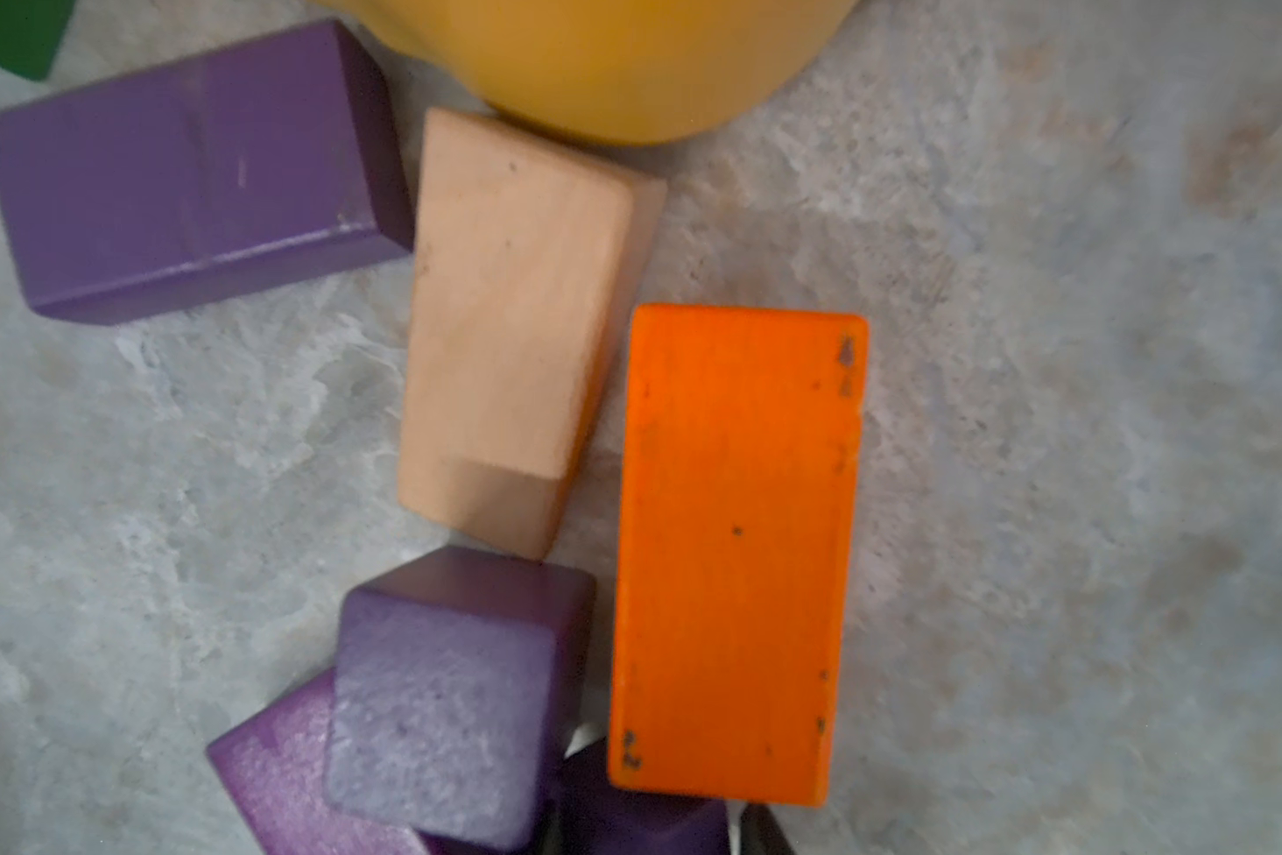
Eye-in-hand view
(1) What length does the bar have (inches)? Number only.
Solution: 2.3
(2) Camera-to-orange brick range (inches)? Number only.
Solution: 2.9
